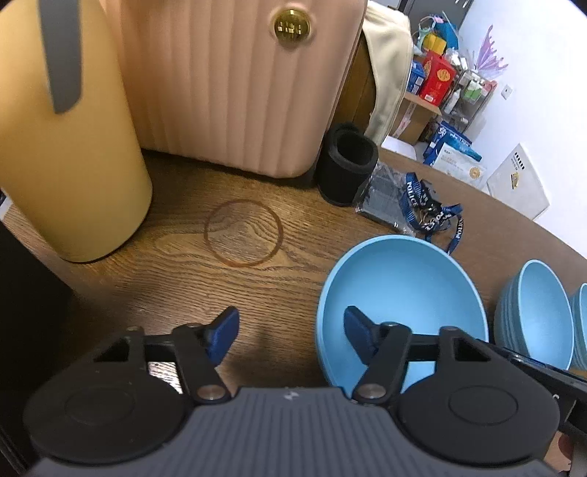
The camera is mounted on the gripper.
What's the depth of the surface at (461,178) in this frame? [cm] 133.4
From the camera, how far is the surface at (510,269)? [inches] 12.5
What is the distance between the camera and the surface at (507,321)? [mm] 214
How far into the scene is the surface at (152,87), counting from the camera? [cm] 20.3
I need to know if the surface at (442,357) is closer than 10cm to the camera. yes
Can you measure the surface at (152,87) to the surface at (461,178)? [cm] 159.5
